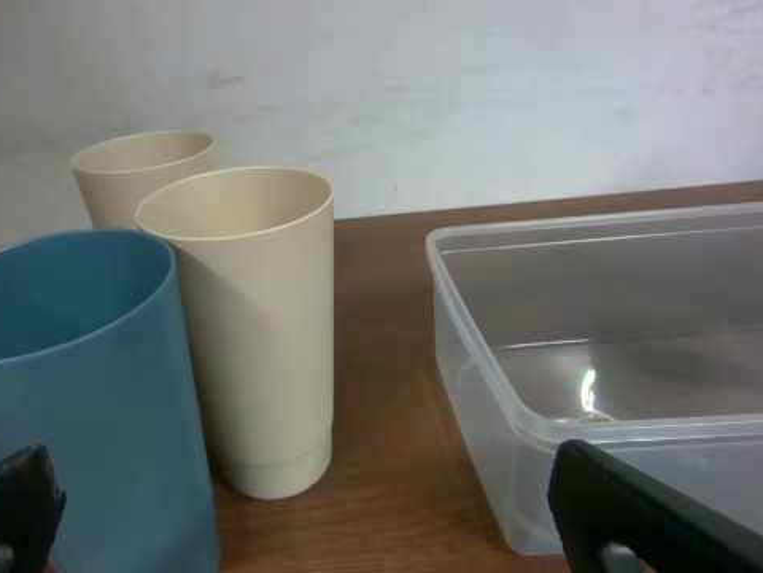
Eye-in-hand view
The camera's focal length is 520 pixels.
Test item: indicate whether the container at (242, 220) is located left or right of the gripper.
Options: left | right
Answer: left
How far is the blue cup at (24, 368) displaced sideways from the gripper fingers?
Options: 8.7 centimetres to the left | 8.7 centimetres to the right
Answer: 8.7 centimetres to the left
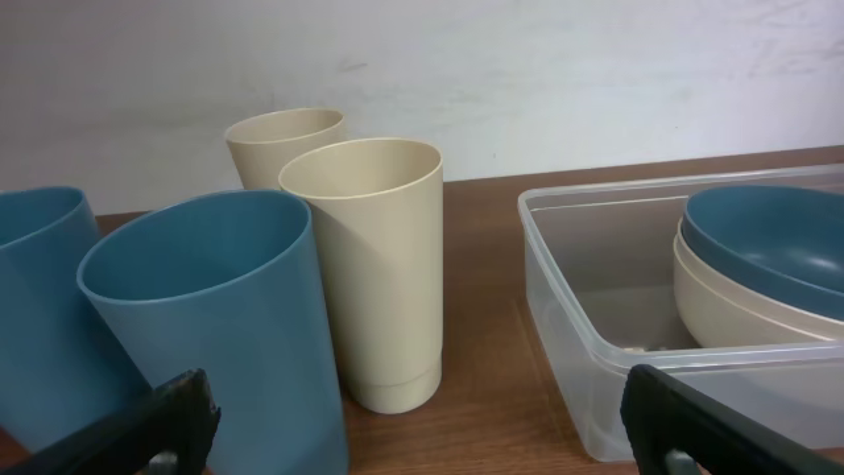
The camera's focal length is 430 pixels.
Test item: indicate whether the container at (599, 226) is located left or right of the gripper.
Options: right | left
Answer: right
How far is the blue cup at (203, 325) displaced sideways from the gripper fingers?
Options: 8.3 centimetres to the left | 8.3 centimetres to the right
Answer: 8.3 centimetres to the left
